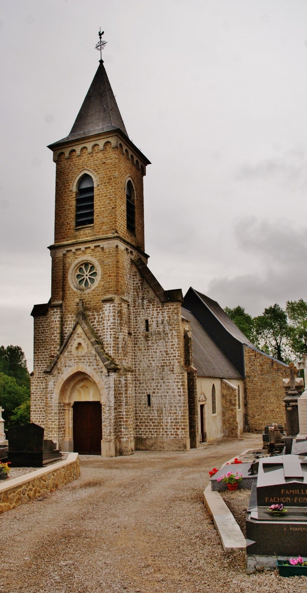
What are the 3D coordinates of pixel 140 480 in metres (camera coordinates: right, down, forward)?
(-0.34, 4.86, 11.96)

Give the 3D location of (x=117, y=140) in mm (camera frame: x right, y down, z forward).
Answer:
(-1579, -6933, 20125)

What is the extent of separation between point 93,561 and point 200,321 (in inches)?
1030

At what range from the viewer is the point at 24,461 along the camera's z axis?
11.4 m

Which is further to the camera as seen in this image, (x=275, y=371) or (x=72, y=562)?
(x=275, y=371)

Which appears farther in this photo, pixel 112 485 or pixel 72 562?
pixel 112 485

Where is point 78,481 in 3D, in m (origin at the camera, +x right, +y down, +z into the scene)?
(-1.98, 4.88, 11.97)

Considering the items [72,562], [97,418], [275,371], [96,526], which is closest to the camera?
[72,562]

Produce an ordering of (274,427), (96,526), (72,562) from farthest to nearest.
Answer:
(274,427)
(96,526)
(72,562)

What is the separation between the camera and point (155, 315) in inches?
771

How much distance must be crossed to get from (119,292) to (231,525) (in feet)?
42.7

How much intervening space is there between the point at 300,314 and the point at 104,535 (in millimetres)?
44645

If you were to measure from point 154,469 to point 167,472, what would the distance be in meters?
0.76

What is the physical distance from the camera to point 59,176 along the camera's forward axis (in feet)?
69.9

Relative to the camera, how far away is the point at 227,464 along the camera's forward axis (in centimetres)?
1109

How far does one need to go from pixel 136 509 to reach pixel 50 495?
2.38 metres

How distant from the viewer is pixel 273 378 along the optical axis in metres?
28.8

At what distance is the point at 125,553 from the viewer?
6.11 meters

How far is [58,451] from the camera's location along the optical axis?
12969 millimetres

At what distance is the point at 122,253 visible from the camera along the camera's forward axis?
768 inches

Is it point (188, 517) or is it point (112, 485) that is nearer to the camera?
point (188, 517)

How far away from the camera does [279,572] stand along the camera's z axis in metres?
5.14

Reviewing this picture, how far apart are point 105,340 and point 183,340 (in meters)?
3.64
